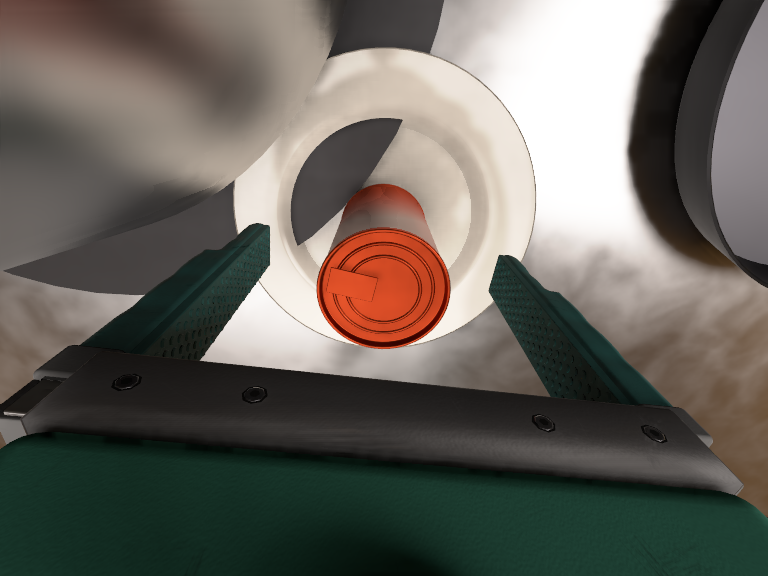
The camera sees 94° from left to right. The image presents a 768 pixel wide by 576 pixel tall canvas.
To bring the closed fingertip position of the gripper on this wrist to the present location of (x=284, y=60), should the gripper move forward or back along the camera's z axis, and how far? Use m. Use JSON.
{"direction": "back", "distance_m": 0.056}

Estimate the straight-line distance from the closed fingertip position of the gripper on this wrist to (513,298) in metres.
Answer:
0.074

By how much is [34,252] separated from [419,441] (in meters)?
0.149

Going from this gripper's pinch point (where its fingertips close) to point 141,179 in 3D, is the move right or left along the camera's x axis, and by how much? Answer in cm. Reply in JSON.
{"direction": "left", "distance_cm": 8.3}

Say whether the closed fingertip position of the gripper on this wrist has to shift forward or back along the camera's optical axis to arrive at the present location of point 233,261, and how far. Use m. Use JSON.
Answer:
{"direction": "back", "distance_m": 0.058}

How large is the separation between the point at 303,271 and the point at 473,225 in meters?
0.151

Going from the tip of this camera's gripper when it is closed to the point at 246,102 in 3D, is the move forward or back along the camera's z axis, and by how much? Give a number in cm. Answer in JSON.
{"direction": "back", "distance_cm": 6.3}

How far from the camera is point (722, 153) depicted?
0.923ft

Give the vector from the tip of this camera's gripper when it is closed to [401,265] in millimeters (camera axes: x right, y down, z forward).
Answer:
(9, 5, -29)

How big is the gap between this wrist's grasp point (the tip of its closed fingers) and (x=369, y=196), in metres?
0.057

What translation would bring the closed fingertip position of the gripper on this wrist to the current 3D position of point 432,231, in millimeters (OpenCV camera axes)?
(42, -32, 101)

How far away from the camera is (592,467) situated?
66mm

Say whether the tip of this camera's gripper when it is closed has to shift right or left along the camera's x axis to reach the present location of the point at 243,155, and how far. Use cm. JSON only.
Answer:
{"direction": "left", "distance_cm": 7.7}

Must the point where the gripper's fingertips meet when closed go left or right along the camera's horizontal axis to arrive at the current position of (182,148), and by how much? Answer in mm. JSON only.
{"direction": "left", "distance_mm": 71}

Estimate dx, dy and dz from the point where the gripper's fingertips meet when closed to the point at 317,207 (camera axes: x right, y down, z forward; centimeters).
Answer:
(-5.4, -4.9, 8.6)

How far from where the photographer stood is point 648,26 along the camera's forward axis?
9.84 inches

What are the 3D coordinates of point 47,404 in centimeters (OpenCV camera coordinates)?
(-5.8, 2.0, 6.2)

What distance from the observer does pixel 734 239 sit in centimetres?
31.2

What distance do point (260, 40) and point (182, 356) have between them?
4.22 inches

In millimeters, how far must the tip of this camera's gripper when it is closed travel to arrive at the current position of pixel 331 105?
128
